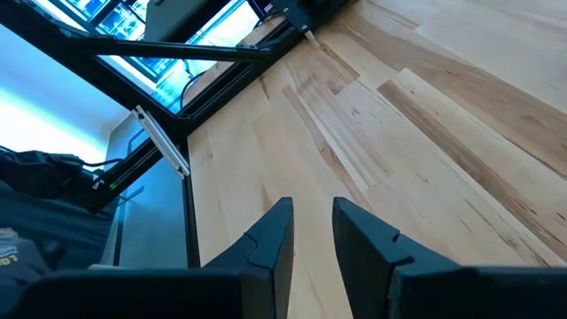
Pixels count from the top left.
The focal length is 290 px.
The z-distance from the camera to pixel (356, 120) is 36.0cm.
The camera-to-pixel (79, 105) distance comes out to 310.9cm.
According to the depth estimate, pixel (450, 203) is 25.0cm from the camera.
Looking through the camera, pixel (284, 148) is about 40.6cm away.
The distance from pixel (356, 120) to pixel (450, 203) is 15.1cm.
